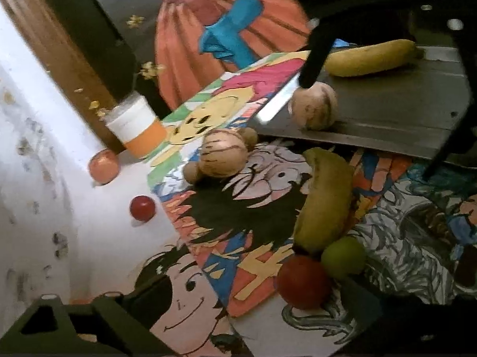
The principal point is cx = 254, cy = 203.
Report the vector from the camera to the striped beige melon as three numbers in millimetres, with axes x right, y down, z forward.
(56, -93, 259)
